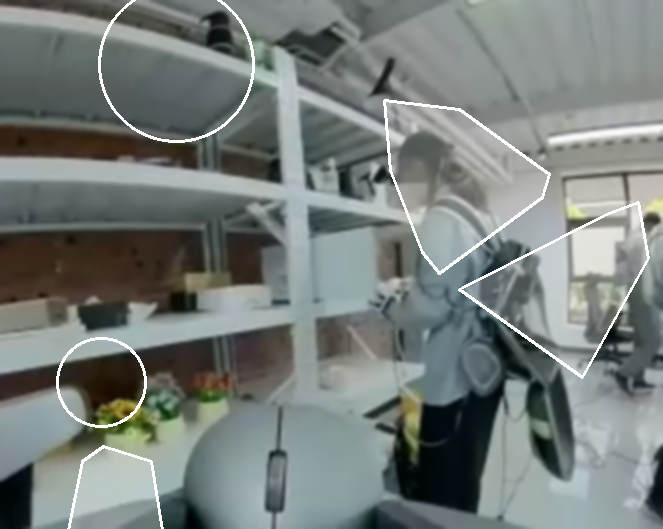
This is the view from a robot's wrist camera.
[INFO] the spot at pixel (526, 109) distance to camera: 11.3 ft
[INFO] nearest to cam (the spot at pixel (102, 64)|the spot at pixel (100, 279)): the spot at pixel (102, 64)
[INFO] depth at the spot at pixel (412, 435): 5.1 ft
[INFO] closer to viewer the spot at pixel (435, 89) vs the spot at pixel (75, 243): the spot at pixel (75, 243)
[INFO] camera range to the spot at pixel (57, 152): 3.8 ft
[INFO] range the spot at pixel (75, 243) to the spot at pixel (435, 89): 11.2 ft
